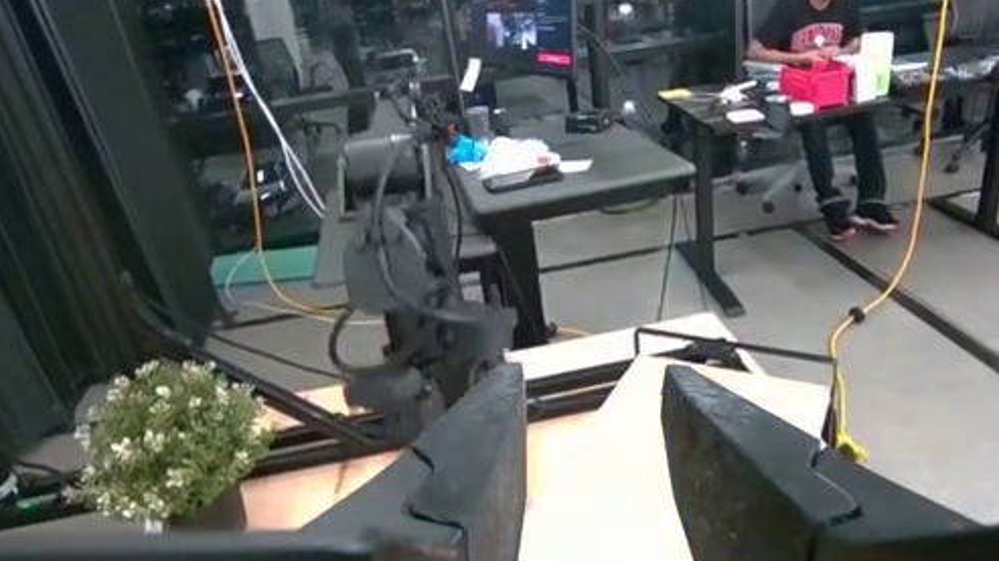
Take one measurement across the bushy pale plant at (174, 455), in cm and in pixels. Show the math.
Physical span ≈ 15.2 cm
Opposite edges: (174, 365), (174, 517)
Apparent span = 517 − 365 = 152 px
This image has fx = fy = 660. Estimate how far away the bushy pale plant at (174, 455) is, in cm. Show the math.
Distance = focal length × physical span / apparent span = 660 × 15.2 / 152 = 66.0 cm
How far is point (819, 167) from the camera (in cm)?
328.4
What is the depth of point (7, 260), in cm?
246.7
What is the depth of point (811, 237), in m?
3.337
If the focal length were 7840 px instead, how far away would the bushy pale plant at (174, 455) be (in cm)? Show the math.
Distance = focal length × physical span / apparent span = 7840 × 15.2 / 152 = 784.0 cm
